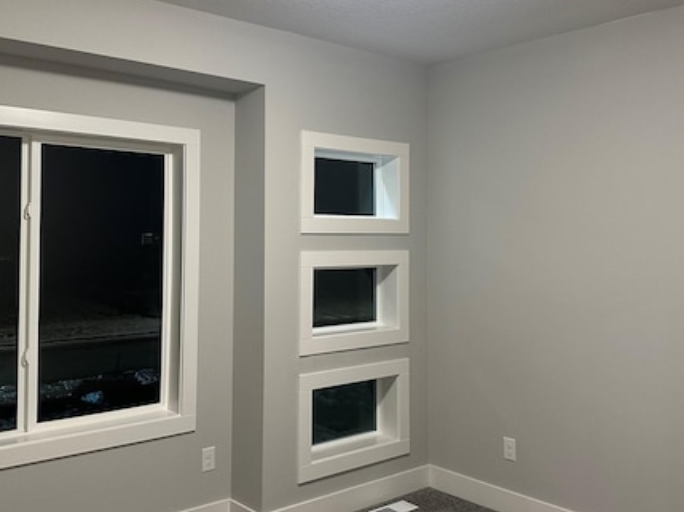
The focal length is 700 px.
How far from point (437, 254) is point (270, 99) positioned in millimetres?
1423

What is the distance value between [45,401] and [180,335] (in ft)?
2.26

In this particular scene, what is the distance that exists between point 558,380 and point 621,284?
60cm

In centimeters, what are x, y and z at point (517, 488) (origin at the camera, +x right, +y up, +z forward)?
(94, -124, 381)

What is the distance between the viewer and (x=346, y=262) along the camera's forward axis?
3806 mm

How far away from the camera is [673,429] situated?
126 inches

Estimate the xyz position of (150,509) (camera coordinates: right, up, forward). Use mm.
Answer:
(-925, -1221, 3400)

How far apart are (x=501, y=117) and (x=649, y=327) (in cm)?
136

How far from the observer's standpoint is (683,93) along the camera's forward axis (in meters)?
3.12

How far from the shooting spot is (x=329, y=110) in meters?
3.73

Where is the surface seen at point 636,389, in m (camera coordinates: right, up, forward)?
(1.38, -0.62, 3.32)

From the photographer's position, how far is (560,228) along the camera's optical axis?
11.8 feet

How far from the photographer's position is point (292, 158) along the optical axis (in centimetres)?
357

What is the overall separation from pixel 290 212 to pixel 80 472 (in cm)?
157

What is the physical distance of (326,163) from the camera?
3.98m

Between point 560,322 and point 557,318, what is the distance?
0.10 ft

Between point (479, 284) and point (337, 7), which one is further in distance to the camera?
point (479, 284)

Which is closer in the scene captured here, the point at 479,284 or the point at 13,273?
the point at 13,273

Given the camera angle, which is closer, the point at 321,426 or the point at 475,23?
the point at 475,23

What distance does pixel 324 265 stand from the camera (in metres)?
3.72

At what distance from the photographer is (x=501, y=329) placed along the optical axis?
3.87 metres
